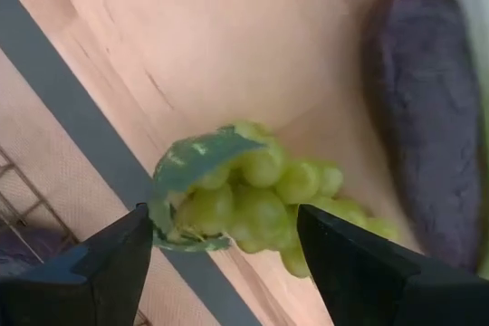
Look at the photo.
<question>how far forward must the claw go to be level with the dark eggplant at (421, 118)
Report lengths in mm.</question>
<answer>Roughly 25 millimetres ahead of the tips.</answer>
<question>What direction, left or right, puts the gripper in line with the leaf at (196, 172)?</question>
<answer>My answer: left.</answer>
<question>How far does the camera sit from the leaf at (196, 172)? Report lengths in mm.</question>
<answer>I'd estimate 95 millimetres.</answer>
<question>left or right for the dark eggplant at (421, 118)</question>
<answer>Right!</answer>
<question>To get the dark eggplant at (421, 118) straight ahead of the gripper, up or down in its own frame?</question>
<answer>Go up.</answer>
